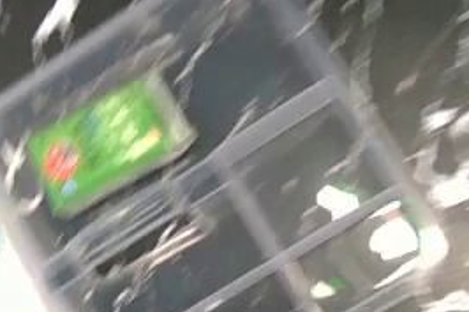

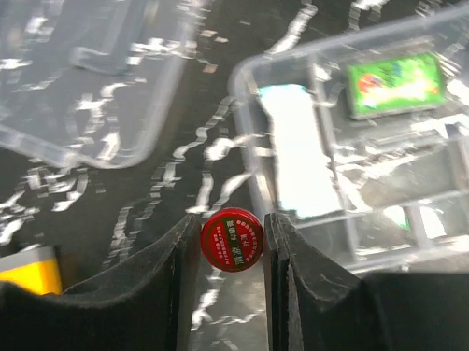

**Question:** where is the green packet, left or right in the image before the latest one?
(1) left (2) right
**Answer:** 1

